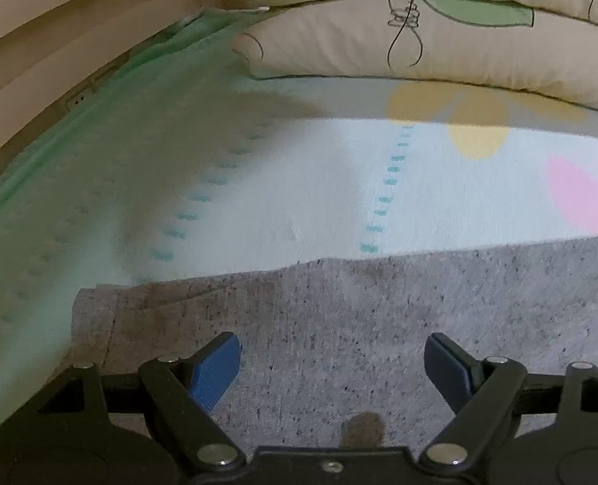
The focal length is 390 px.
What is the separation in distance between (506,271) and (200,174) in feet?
0.905

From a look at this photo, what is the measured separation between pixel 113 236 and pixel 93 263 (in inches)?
1.24

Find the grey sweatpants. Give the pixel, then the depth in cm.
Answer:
(461, 326), 19.5 cm

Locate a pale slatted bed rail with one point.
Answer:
(16, 28)

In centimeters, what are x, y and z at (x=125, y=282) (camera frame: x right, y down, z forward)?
(-13.0, 2.9, 27.3)

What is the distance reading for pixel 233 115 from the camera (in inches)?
17.43

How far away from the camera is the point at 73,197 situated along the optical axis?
379 mm

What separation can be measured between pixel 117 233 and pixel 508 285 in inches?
12.00

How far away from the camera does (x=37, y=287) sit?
286 millimetres

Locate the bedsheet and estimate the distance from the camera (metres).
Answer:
[278,180], 0.331 metres

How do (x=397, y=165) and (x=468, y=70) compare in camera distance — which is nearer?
(x=397, y=165)

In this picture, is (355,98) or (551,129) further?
(355,98)

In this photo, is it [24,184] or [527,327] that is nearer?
[527,327]

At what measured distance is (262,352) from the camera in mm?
201

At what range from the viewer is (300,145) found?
0.367m

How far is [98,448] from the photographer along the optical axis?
0.057 metres

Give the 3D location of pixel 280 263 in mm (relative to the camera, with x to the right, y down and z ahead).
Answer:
(-12, 14, 261)

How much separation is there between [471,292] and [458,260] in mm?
24

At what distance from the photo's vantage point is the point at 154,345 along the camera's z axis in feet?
0.683

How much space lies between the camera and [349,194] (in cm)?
30.3
